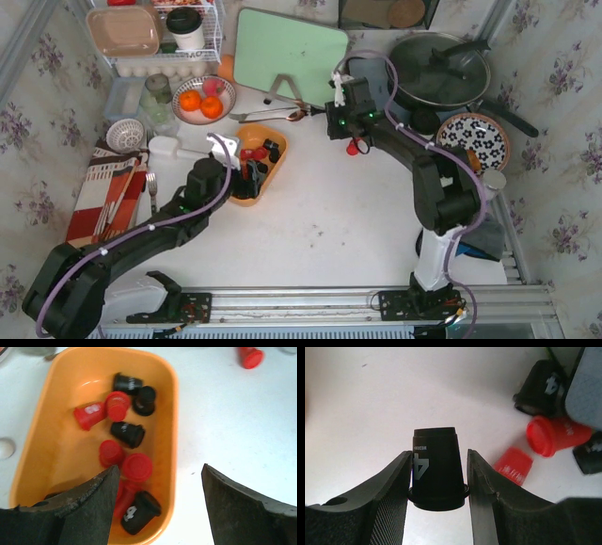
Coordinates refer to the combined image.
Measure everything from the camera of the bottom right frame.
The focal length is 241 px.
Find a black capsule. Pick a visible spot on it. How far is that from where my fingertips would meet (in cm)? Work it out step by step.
Where the fingertips would meet: pixel (430, 458), depth ≈ 14.9 cm
Black capsule: pixel (436, 464), depth ≈ 12.8 cm
Ahead = object depth − fingertip depth = 12.8 − 14.9 = -2.1 cm
Right of the fingertips ≈ 0.4 cm
Down from the fingertips ≈ 0.1 cm
Total distance = √(ahead² + right² + down²) = √((-2.1)² + 0.4² + 0.1²) = 2.1 cm
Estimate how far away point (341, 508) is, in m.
0.06
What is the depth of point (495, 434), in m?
0.22
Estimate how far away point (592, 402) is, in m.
0.17
